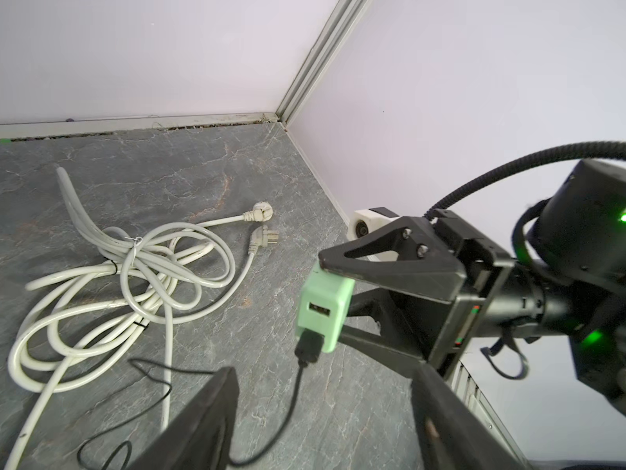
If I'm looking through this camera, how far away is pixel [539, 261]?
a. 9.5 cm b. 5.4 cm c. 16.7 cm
c. 16.7 cm

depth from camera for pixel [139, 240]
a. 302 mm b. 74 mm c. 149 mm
a. 302 mm

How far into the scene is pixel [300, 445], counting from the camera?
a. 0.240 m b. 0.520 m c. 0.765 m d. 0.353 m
d. 0.353 m

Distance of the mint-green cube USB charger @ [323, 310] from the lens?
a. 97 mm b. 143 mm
b. 143 mm

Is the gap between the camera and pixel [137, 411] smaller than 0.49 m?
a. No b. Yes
b. Yes

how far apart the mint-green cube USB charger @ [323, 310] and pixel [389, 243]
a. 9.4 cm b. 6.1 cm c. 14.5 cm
b. 6.1 cm

